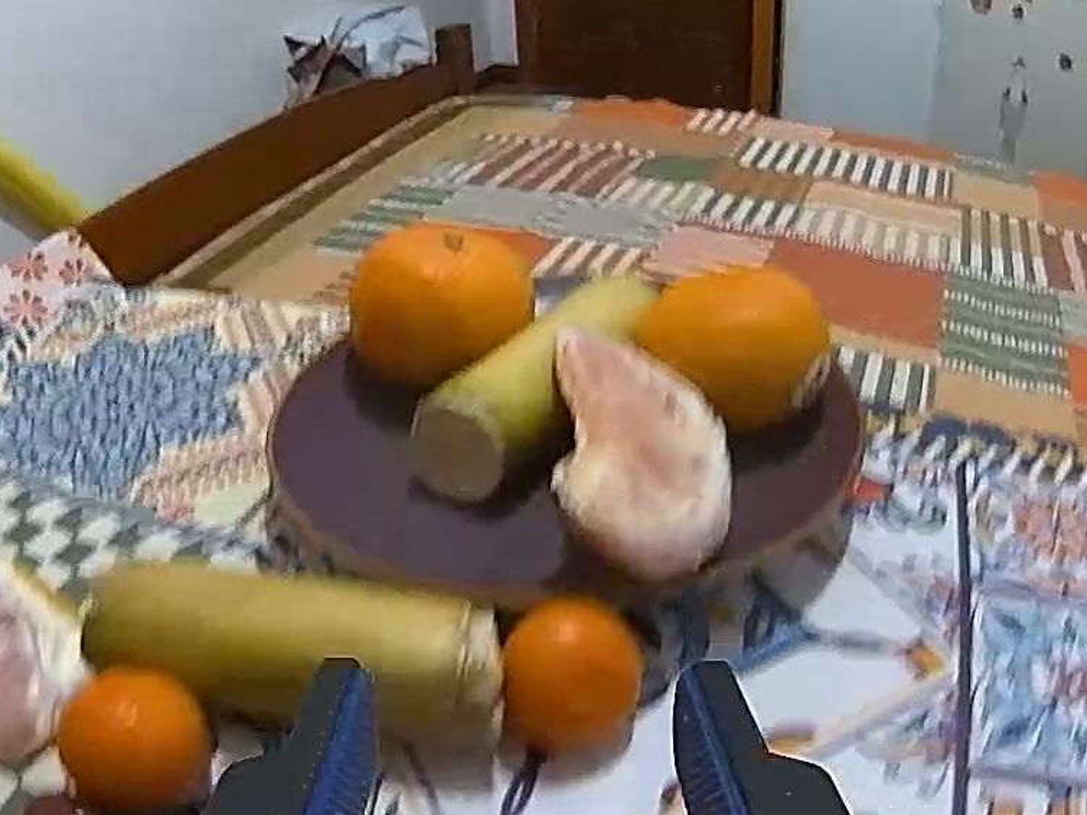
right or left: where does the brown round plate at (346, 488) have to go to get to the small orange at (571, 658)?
right

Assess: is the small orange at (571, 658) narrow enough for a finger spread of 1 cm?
no

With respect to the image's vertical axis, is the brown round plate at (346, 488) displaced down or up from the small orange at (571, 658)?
up

